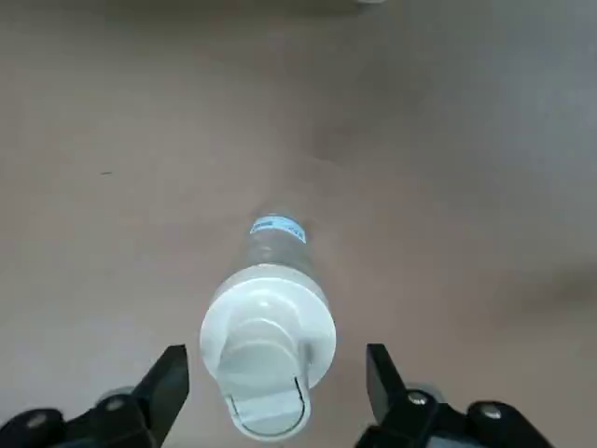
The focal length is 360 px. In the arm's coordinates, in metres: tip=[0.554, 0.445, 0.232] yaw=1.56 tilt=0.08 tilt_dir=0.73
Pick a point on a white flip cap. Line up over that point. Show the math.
White flip cap: at (269, 343)
Where the gripper would land: (279, 352)
Gap right in the picture ≈ -0.003 m
Gap up in the picture ≈ 0.022 m
Picture right, in the arm's axes = (cos(yaw), sin(yaw)) = (cos(1.56), sin(1.56)) = (0.011, 1.000)
Picture up, in the arm's axes = (-sin(yaw), cos(yaw)) = (-1.000, 0.011)
Move = gap right × picture right + gap up × picture up = -0.003 × (0.011, 1.000) + 0.022 × (-1.000, 0.011) = (-0.022, -0.003) m
New position = tip + move = (0.554, 0.445) + (-0.022, -0.003) = (0.532, 0.442) m
Length of the move = √((-0.022)² + (-0.003)²) = 0.022 m
Lined up before moving (within 0.02 m)? 0.022 ≥ 0.02, so no
